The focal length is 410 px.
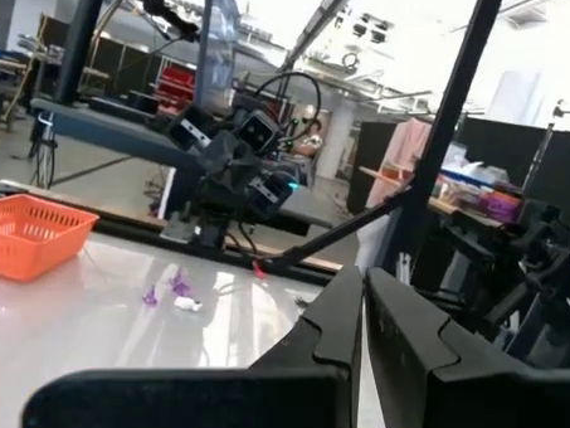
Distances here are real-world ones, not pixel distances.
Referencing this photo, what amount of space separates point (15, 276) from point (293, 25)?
410.6 centimetres

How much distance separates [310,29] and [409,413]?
4387 millimetres

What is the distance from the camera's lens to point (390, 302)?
81 mm

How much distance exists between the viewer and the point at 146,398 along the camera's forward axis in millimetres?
37

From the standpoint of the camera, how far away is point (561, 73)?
3293mm

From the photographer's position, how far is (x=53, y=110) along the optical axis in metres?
1.062

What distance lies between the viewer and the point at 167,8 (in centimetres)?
121.2

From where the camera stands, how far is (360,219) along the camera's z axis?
78.2cm

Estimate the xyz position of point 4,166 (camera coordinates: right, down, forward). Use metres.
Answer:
(-2.300, -0.389, 3.592)

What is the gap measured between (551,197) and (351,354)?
3202mm

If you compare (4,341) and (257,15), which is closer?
(4,341)

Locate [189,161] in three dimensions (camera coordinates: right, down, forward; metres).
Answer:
(-0.236, -0.130, 1.050)

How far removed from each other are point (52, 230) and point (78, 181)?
123.62 inches

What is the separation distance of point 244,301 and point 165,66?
3987mm

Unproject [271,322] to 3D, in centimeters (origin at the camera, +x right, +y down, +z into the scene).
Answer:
(-1.8, 15.2, 57.5)

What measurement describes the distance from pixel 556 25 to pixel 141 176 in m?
4.133

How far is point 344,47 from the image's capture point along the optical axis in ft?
13.827

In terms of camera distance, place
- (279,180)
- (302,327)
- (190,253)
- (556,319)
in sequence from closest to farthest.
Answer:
(302,327)
(279,180)
(190,253)
(556,319)

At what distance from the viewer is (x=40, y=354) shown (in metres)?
0.392

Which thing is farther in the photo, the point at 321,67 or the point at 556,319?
the point at 321,67

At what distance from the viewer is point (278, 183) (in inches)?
23.38

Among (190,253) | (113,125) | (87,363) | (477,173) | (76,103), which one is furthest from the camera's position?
(477,173)

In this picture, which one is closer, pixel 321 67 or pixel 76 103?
pixel 76 103
